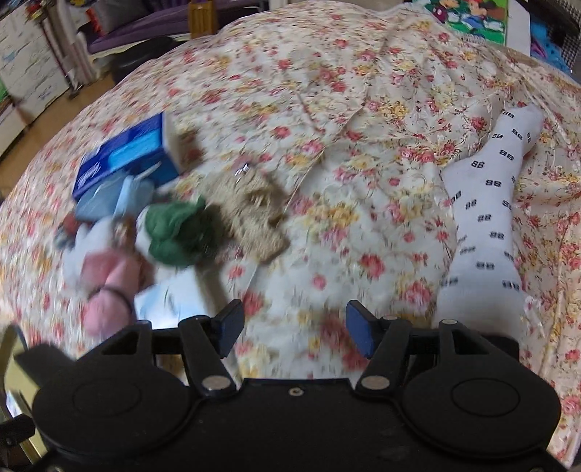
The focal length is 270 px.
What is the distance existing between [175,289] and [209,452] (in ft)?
0.648

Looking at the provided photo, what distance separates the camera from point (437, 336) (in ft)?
0.255

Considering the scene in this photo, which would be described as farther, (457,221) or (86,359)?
(457,221)

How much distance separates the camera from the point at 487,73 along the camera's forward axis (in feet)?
1.017

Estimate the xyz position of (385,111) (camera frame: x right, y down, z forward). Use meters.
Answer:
(0.142, -0.206, 0.389)

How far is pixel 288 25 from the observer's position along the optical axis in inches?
15.83

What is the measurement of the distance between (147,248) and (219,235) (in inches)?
2.90

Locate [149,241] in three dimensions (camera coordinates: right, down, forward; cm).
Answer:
(-13.6, 0.3, 22.1)

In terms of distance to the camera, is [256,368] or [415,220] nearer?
[256,368]

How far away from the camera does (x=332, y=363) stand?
0.207m

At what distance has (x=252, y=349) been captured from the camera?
21.3 cm

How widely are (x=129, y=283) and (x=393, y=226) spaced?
0.883 ft

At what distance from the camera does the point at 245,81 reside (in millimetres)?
431

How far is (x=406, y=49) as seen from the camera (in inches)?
14.26

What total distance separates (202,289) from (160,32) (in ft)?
5.148

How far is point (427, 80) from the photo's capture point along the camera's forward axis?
0.342 meters

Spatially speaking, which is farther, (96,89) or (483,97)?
(96,89)

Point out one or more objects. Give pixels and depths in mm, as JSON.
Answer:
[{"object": "white sock", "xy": [487, 218], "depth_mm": 232}]
